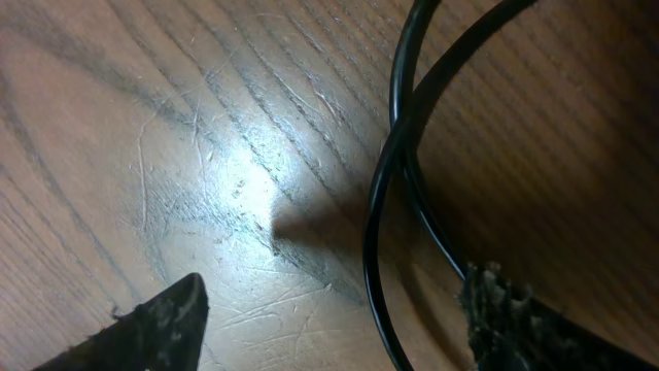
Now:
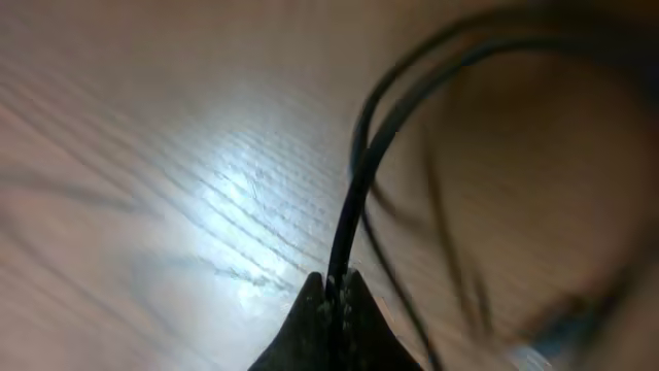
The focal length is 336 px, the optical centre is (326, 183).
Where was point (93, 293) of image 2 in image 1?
[95, 226]
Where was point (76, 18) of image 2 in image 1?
out of view
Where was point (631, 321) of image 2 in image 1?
out of view
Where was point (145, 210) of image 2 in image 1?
[201, 132]
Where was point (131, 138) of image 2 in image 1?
[214, 15]
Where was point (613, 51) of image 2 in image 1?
out of view
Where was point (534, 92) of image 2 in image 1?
out of view
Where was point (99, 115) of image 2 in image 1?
out of view
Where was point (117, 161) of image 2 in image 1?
[183, 46]
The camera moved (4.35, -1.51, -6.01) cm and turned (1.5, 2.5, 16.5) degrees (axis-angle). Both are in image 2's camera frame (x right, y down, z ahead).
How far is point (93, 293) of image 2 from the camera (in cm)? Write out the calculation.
Match in image 1: (95, 226)
Lens distortion: small
Without the rotation = (95, 226) rotated by (-1.5, -2.5, -16.5) degrees = (95, 305)
Disparity in y = 305 - 293 = 12 px
Pixels from centre = 305 - 183 = 122 px
Depth = (focal length * move down - pixels from centre * move ahead) / disparity = (336 * (-1.51) - 122 * (-6.01)) / 12 = (-507.36 - (-733.22)) / 12 = 225.86 / 12 = 18.8 cm
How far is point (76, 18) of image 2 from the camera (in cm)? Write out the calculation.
Match in image 1: out of view, so can't triangulate
Depth ≈ 15.3 cm
